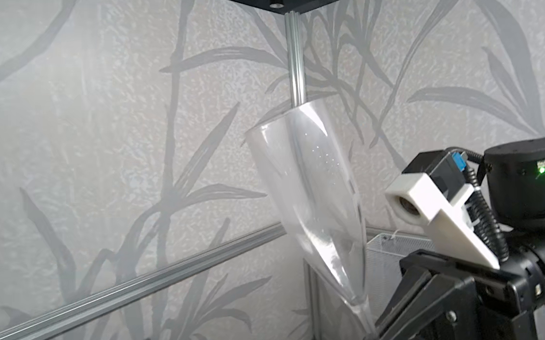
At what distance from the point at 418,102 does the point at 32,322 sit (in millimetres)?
826

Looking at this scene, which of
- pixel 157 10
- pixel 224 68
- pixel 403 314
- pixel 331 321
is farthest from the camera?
pixel 331 321

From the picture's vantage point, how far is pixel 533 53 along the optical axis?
55.4cm

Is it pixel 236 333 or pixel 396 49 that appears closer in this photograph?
pixel 396 49

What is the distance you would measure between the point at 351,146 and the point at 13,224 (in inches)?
28.08

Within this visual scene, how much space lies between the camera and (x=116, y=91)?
0.650 m

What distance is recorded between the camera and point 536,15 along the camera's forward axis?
54.4cm

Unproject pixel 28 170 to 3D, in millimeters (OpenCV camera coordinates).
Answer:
(-385, 2, 567)

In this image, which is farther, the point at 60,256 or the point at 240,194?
the point at 240,194

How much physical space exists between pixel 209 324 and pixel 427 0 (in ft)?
2.826

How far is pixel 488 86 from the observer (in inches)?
24.19

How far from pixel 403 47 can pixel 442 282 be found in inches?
25.56

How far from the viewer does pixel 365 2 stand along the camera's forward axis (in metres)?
0.783

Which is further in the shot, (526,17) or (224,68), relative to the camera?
(224,68)

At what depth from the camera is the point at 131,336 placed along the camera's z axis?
67.8 cm

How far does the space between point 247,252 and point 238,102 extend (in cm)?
36.8

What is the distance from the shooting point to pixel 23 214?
56.3 centimetres

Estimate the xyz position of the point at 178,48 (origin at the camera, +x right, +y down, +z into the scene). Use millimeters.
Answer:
(-196, -241, 728)

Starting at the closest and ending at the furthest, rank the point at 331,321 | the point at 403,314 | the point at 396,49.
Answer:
the point at 403,314, the point at 396,49, the point at 331,321

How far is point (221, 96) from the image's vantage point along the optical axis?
0.807 m

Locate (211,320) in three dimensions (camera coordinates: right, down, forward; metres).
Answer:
(-0.145, 0.348, 0.806)

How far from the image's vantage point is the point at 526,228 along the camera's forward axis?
242 millimetres

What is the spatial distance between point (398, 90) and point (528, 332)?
64.9cm
